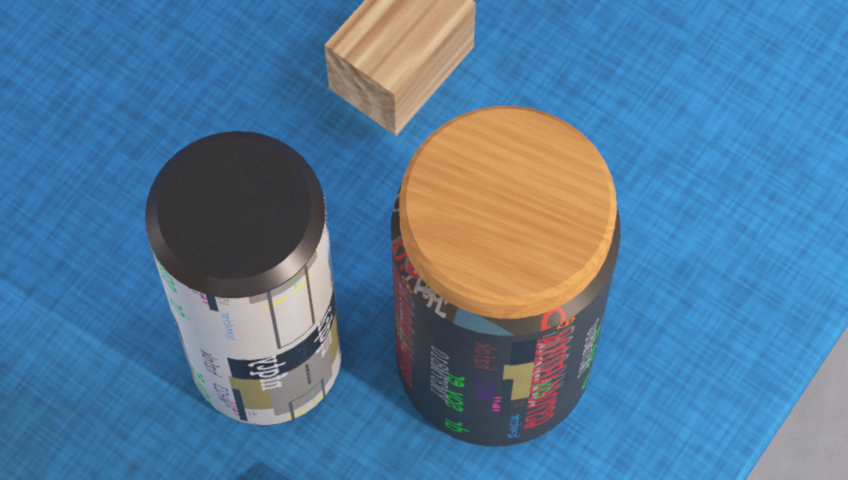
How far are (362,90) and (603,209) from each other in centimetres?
17.2

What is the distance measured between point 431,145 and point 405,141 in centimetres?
15.5

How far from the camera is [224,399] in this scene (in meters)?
0.701

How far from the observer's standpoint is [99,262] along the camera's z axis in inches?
29.39

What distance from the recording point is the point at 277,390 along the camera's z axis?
0.686 meters

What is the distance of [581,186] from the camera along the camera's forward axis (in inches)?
23.82

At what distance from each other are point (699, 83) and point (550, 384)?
0.535 ft

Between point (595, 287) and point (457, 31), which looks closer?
point (595, 287)

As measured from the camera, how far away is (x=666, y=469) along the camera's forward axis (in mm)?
717

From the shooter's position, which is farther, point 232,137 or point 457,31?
point 457,31

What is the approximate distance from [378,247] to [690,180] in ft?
0.381

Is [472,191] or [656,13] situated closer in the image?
[472,191]

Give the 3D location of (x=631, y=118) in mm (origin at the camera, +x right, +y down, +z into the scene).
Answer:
(76, -45, 768)

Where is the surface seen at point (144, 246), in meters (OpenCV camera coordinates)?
(-0.100, 0.002, 0.749)

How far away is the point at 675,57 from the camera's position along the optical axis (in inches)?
30.60

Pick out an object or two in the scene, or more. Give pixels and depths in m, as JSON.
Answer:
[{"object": "block", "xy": [398, 55], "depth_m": 0.739}, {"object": "can", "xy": [248, 274], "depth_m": 0.601}]

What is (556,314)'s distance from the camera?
0.609 m

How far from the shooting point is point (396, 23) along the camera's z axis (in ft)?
2.440
